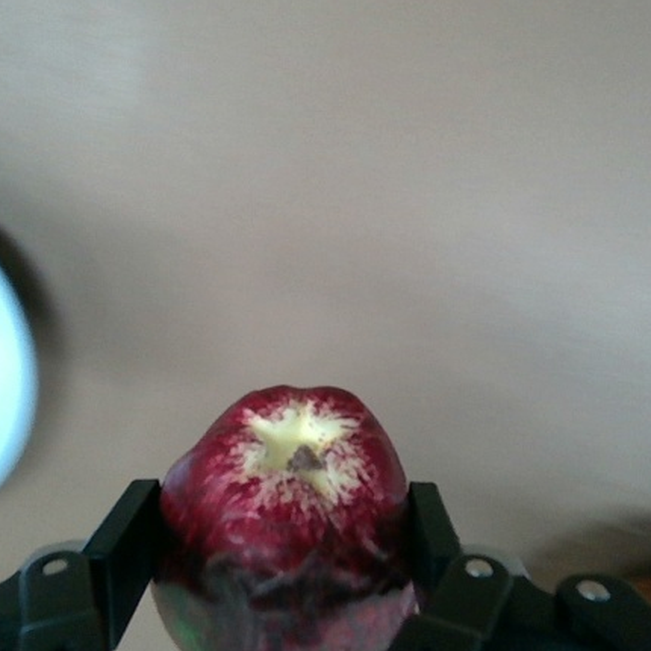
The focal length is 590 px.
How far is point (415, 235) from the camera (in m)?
0.310
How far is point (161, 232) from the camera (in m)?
0.302
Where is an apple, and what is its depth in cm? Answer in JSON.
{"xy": [286, 565], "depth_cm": 13.0}
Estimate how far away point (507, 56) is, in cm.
29.4
